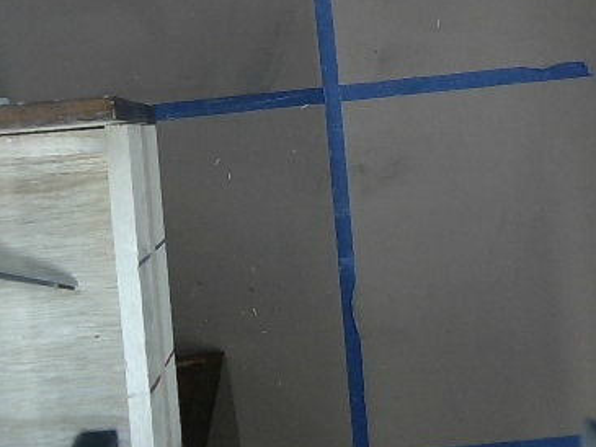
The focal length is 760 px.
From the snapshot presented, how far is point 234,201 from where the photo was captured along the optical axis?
460mm

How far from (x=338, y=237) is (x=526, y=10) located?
0.174 m

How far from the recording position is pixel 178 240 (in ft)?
1.527

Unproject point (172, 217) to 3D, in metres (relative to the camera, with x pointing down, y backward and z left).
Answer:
(-0.004, -0.462, 0.077)

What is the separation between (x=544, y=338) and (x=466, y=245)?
7.9 cm

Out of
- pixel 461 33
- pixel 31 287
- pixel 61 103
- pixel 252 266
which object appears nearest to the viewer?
pixel 61 103

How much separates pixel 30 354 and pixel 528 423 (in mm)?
312

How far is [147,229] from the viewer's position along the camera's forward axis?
319 millimetres

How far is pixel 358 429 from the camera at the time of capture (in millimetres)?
495

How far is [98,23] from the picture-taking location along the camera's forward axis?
435 mm

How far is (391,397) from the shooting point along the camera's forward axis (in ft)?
1.608

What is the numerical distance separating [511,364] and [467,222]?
3.80 inches

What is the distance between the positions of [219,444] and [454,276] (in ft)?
0.604

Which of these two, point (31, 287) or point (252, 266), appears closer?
point (31, 287)

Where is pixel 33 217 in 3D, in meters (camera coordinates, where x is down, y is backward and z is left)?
(-0.003, -0.343, 0.120)

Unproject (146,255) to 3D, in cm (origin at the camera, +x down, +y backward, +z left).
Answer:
(1.3, -31.3, 6.2)

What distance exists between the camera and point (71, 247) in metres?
0.345

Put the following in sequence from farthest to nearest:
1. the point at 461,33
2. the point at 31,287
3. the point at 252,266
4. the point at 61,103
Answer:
the point at 252,266
the point at 461,33
the point at 31,287
the point at 61,103

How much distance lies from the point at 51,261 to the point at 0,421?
0.078m

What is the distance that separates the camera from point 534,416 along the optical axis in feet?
1.622

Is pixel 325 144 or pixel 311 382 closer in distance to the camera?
pixel 325 144

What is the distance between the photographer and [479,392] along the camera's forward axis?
1.608 feet
